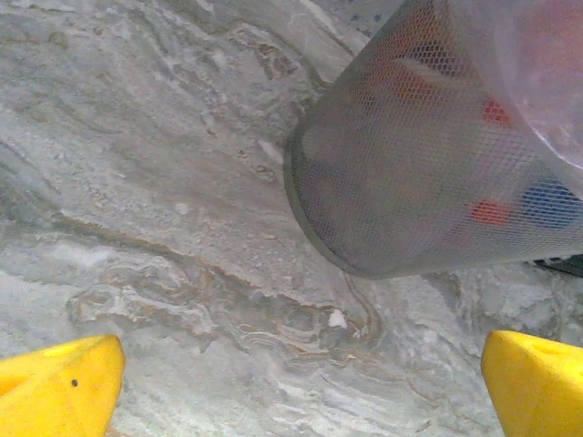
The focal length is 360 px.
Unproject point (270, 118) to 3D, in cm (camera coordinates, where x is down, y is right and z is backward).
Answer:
(-10.6, -2.7, -37.8)

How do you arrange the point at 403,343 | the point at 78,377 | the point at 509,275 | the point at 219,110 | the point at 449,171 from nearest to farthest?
the point at 78,377, the point at 449,171, the point at 219,110, the point at 403,343, the point at 509,275

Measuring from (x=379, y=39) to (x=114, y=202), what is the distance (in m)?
0.241

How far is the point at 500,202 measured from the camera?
0.228m

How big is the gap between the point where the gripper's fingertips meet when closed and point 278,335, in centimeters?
22.8

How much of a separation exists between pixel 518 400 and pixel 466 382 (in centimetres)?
40.0

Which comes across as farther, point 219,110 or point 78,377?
point 219,110

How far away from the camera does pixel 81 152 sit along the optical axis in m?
0.270

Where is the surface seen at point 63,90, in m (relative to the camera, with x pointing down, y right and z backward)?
(-0.101, -0.182, -0.276)

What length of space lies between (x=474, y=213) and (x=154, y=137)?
10.19 inches

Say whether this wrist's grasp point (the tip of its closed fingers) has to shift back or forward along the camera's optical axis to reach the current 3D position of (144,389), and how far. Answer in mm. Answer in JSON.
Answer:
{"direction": "forward", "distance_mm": 153}

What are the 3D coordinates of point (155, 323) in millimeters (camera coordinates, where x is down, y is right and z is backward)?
(77, -104, -262)

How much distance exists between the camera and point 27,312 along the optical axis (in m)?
0.225

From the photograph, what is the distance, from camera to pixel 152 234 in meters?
0.280

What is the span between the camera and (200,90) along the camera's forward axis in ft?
1.126

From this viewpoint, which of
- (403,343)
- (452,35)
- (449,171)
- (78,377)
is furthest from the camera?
(403,343)

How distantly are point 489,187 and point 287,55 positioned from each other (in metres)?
0.293

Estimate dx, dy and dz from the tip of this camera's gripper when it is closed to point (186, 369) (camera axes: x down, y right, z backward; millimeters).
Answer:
(77, -83, -171)

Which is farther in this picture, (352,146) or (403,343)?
(403,343)

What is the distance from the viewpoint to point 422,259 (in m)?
0.299

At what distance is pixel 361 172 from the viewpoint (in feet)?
0.957

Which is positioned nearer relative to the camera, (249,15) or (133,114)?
(133,114)

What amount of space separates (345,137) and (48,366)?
0.264 m

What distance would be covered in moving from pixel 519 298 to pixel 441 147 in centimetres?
41.5

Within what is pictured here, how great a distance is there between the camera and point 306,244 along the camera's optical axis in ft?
1.164

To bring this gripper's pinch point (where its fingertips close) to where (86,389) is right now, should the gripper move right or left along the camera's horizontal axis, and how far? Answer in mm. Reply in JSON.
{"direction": "left", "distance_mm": 48}

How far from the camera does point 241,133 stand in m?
0.354
